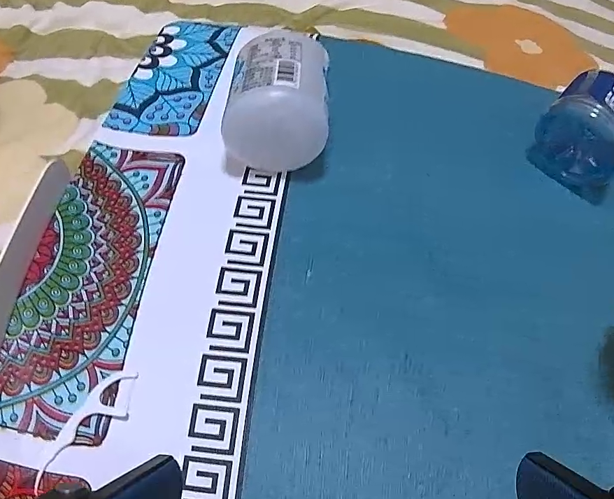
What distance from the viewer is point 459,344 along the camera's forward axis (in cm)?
25.3

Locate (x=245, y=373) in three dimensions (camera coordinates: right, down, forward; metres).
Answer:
(-0.029, 0.056, 0.233)

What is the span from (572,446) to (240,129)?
0.783ft

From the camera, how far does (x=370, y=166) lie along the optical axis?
12.50 inches

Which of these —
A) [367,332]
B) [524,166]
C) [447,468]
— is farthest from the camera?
[524,166]

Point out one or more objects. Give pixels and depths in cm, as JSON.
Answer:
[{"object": "blue mat", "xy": [430, 290], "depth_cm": 27.0}]

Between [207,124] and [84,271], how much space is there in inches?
5.02

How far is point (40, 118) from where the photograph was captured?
59.3cm

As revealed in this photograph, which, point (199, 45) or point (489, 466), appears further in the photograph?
point (199, 45)

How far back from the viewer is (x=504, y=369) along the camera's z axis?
0.246 m

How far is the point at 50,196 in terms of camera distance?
0.253 m

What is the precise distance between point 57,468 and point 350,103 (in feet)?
0.935

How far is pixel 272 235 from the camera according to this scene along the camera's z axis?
0.918ft

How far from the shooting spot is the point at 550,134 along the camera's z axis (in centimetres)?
31.2

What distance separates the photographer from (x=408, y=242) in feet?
0.942

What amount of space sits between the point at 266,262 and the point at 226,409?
80 mm

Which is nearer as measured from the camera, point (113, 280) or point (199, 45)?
point (113, 280)

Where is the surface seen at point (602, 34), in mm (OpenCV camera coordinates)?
(570, -460, 865)
